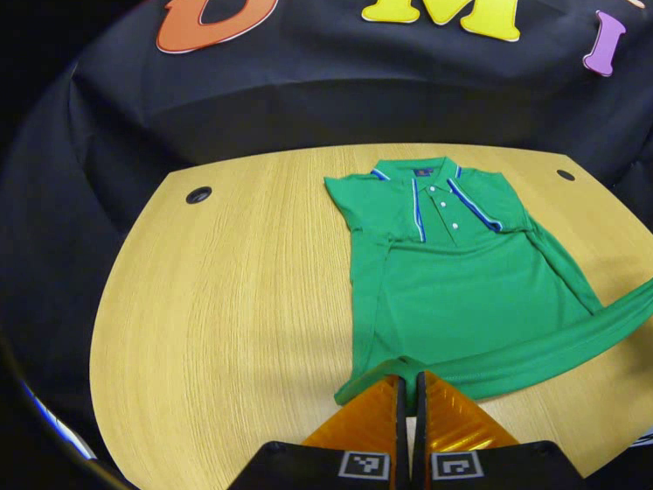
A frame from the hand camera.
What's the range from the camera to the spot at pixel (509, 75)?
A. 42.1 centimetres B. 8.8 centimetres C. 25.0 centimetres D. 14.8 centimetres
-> A
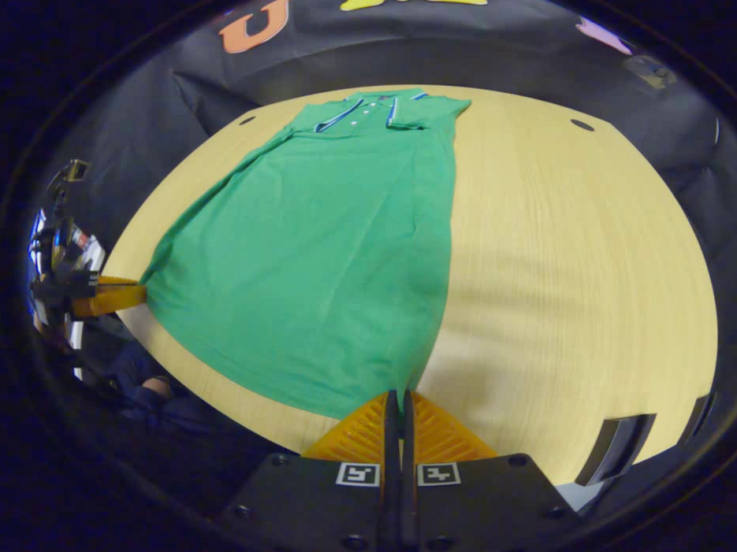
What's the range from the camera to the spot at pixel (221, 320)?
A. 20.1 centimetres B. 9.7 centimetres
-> A
